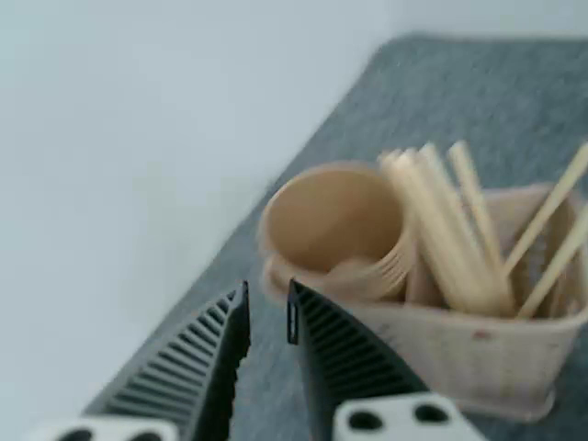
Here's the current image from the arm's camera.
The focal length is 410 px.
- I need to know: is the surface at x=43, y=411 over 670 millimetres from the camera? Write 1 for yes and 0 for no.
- 0
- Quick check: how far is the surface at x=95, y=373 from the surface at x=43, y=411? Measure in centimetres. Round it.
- Approximately 5 centimetres.
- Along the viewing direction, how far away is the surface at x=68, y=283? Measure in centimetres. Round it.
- Close to 38 centimetres.
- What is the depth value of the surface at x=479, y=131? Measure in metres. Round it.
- Around 0.55 metres.
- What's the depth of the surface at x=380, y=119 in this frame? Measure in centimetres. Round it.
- Roughly 65 centimetres.
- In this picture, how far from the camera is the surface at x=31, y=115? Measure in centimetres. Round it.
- 33 centimetres.
